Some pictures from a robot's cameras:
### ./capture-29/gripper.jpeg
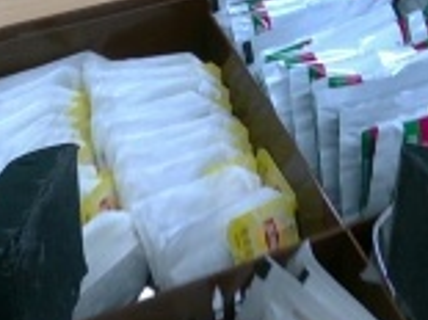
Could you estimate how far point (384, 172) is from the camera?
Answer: ~22.4 centimeters
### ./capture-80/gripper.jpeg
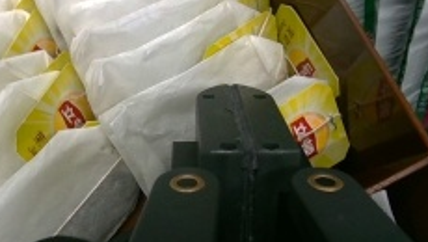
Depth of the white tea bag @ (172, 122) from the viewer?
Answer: ~10.9 centimeters
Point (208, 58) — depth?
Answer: ~11.1 centimeters
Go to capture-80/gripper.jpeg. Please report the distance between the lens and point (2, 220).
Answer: ~9.4 centimeters
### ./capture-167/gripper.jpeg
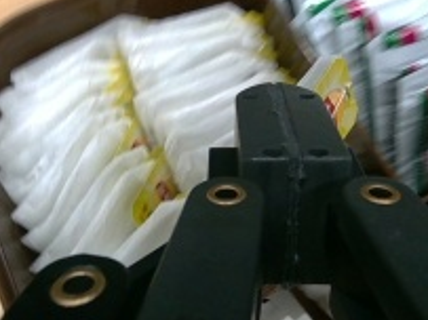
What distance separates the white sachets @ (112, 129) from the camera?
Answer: ~18.0 centimeters
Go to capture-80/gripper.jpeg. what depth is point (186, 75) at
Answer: ~11.0 centimeters
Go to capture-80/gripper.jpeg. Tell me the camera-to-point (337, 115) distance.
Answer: ~11.2 centimeters
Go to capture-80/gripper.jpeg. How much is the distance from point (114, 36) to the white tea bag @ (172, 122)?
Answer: ~2.7 centimeters
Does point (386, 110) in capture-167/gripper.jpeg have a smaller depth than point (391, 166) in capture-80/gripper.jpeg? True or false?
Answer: false
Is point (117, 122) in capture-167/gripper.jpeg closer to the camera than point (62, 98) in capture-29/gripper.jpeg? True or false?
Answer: true
